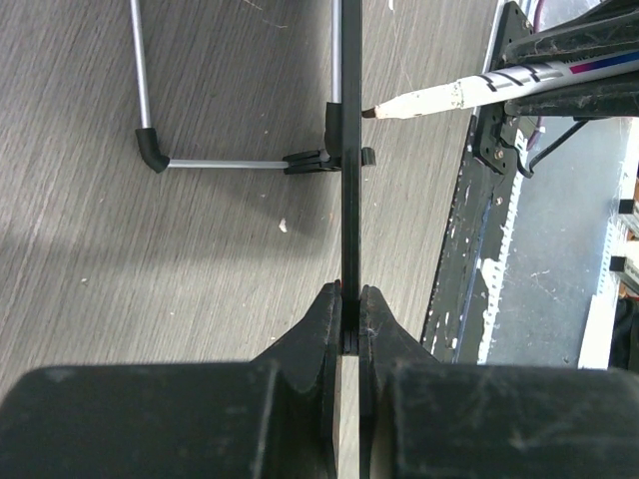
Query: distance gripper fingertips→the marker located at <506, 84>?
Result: 3.4 inches
